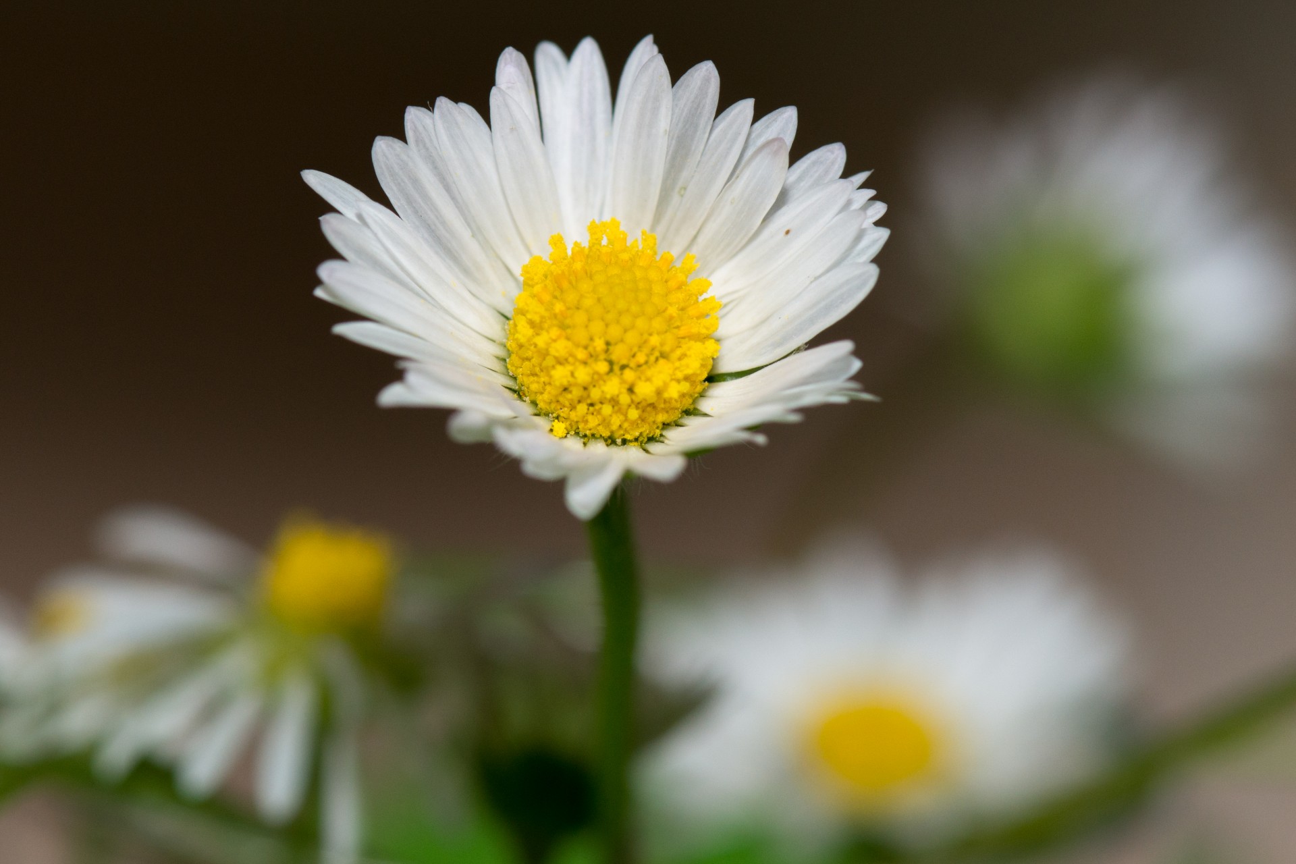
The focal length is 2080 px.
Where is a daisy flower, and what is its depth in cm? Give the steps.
Position in the image: (605, 270)
Edges: (325, 264), (875, 280)
Span in pixels = sqrt((875 - 325)^2 + (280 - 264)^2) = 550 px
Physical span ≈ 2.0 cm
Distance from the camera = focal length * physical span / span in pixels = 2080 * 2.0 / 550 = 7.6 cm
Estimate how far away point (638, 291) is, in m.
0.078
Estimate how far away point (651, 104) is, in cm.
7.5
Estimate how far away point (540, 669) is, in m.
0.089
